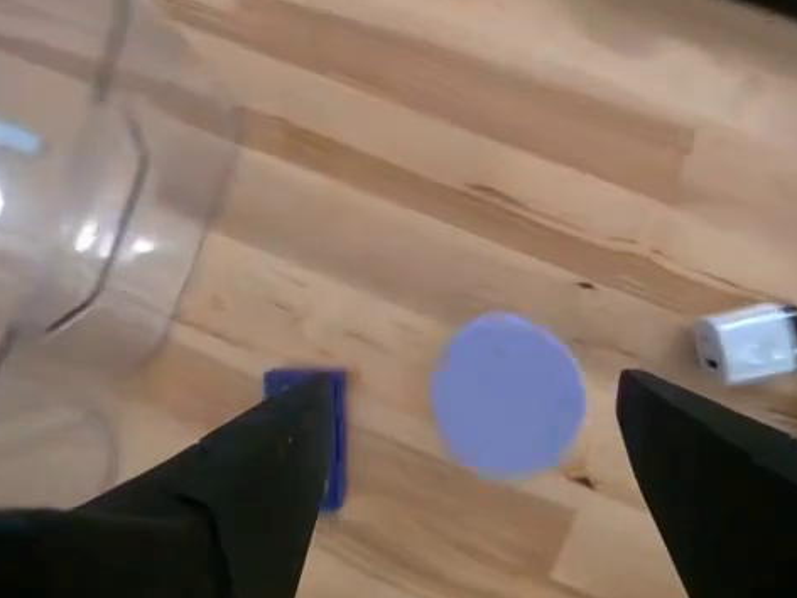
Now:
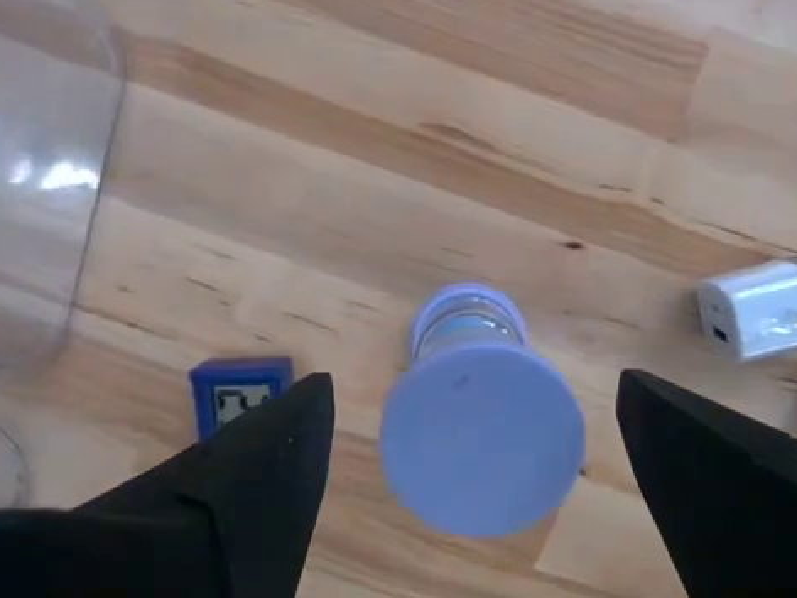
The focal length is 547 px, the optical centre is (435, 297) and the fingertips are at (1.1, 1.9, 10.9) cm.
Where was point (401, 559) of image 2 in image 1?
[434, 564]
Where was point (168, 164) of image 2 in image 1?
[263, 209]
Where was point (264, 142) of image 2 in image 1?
[341, 195]
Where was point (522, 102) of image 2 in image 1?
[547, 170]
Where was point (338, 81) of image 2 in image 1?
[403, 150]
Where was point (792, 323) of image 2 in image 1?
[773, 354]
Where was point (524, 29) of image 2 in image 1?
[548, 114]
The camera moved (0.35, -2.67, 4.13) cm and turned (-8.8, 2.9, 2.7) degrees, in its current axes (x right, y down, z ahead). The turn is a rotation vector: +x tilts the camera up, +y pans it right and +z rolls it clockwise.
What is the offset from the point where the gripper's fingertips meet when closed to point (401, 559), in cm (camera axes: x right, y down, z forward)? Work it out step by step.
In image 1: (434, 564)
Lens distortion: small
Without the rotation = (434, 564) rotated by (8.8, -2.9, -2.7) degrees = (417, 467)
Parallax in y = 467 - 559 = -92 px
Pixels from centre = 467 - 297 = 170 px
Depth = (focal length * move down - pixels from centre * move ahead) / parallax = (547 * (-2.67) - 170 * 4.13) / (-92) = (-1460.49 - 702.1) / (-92) = -2162.59 / (-92) = 23.5 cm
Right of the camera = (x - centre x) * depth / focal length = (401 - 435) * 23.5 / 547 = -1.5 cm
Down from the camera = (y - centre y) * depth / focal length = (559 - 297) * 23.5 / 547 = 11.3 cm
Offset = (right, down, depth) - fingertips = (-1.5, 11.3, 23.5) - (1.1, 1.9, 10.9) = (-2.6, 9.4, 12.6) cm
Would closing now pinch that exact spot? no
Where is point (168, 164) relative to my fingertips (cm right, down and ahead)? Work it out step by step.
In image 1: (263, 209)
Lens distortion: small
Without the rotation = (263, 209) rotated by (8.8, -2.9, -2.7) degrees = (219, 127)
Parallax in x = 219 - 168 = 51 px
Pixels from centre = 219 - 435 = -216 px
Depth = (focal length * move right - pixels from centre * move ahead) / parallax = (547 * 0.35 - (-216) * 4.13) / 51 = (191.45 - (-892.08)) / 51 = 1083.53 / 51 = 21.2 cm
Right of the camera ≈ -10.5 cm
Down from the camera ≈ -5.2 cm
Offset = (right, down, depth) - fingertips = (-10.5, -5.2, 21.2) - (1.1, 1.9, 10.9) = (-11.6, -7.1, 10.3) cm
Would closing now pinch that exact spot? no
